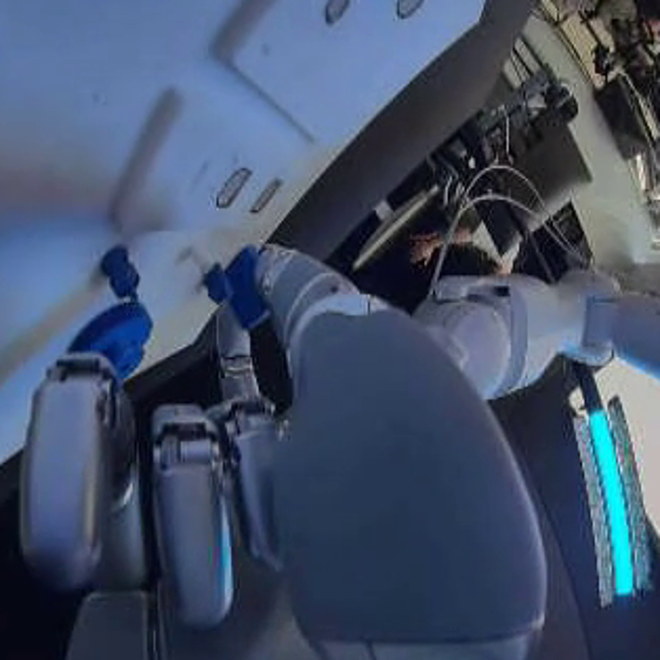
Has pixel (236, 156) got more than 5 cm of space between it and the camera?

Yes.

Has the gear at (120, 333) got more than 19 cm of space between it and the camera?

No.

Has pixel (131, 190) got more than 4.4 cm of space between it and the camera?

Yes.

